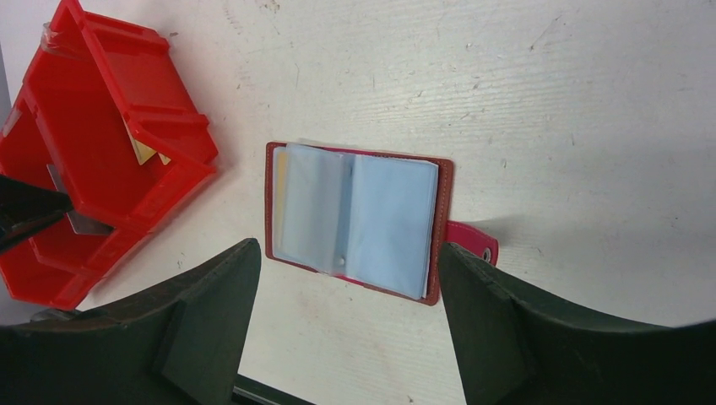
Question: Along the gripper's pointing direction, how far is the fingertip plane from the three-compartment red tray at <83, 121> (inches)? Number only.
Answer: 8.5

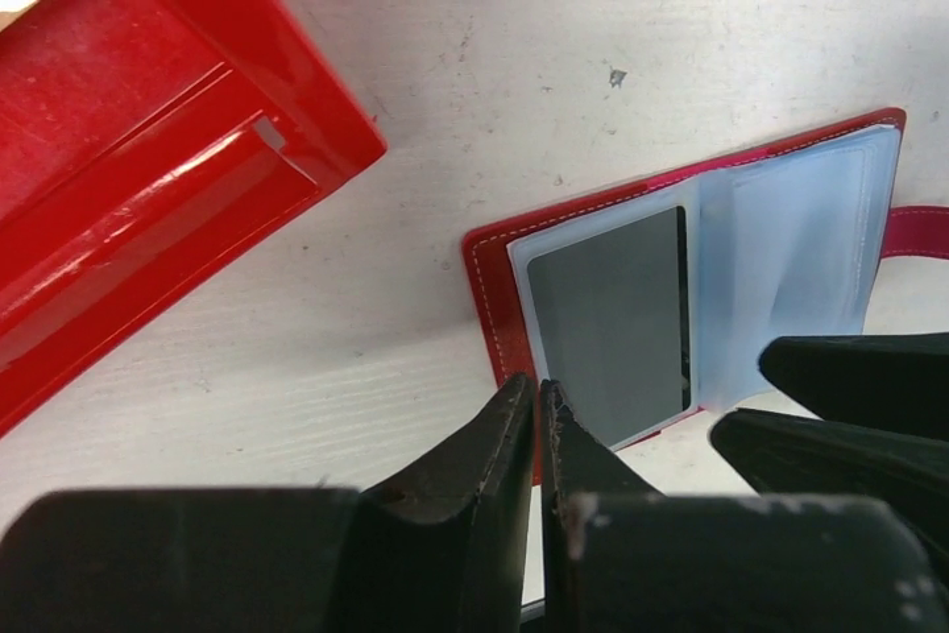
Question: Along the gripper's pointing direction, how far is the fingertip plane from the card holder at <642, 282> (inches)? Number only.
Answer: 1.9

